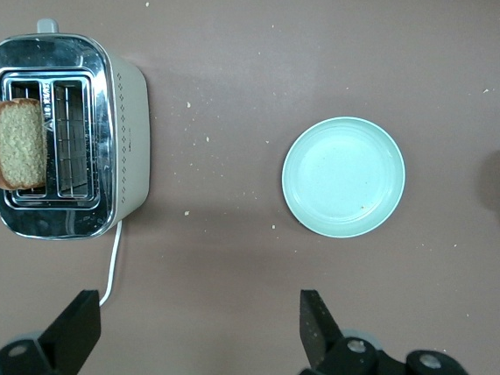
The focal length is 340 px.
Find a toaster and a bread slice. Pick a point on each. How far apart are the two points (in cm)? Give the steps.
Toaster: pixel (92, 94), depth ~ 39.1 cm
Bread slice: pixel (12, 133), depth ~ 37.7 cm
Gap across the image ~ 9.6 cm
Depth gap = 39.1 - 37.7 = 1.4 cm
Straight-line distance = sqrt(gap across the image**2 + depth gap**2) = sqrt(9.6**2 + 1.4**2) = 9.7 cm
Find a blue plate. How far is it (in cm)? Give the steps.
Location: (343, 171)
Edges: (282, 176), (404, 176)
Span in pixels = 404 - 282 = 122 px
Real span ~ 19.9 cm
Depth = focal length * real span / span in pixels = 340 * 19.9 / 122 = 55.5 cm
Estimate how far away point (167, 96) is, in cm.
56.8
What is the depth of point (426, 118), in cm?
55.2
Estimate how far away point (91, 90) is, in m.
0.391
